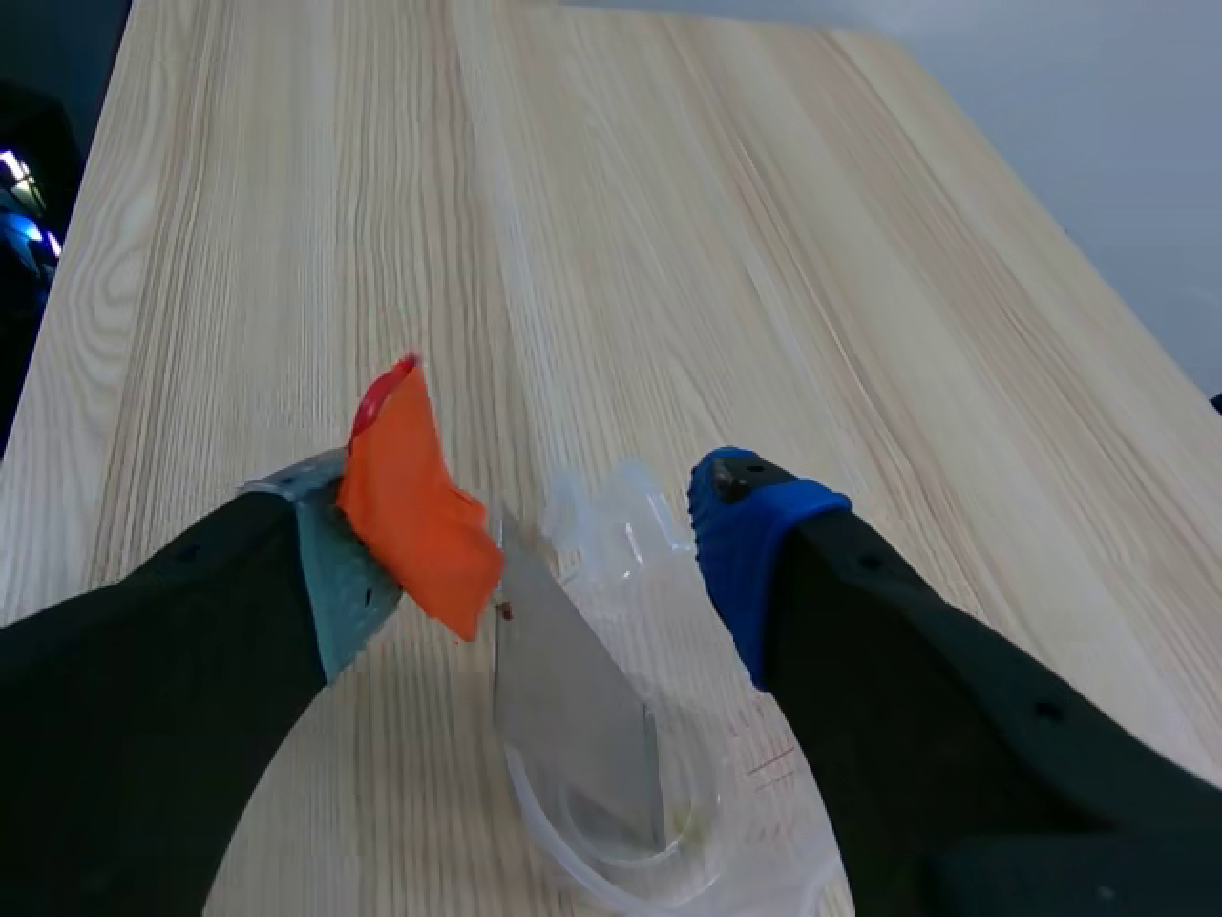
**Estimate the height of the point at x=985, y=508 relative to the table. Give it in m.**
Measured up from the table, the point at x=985, y=508 is at 0.000 m.

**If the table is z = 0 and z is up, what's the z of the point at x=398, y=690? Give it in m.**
The point at x=398, y=690 is 0.000 m above the table.

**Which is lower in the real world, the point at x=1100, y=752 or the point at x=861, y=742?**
The one that's lower is the point at x=861, y=742.

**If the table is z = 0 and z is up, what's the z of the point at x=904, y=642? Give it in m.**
Measured up from the table, the point at x=904, y=642 is at 0.188 m.

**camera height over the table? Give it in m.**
The camera is 0.263 m above the table.

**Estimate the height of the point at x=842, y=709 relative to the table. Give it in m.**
The point at x=842, y=709 is 0.169 m above the table.

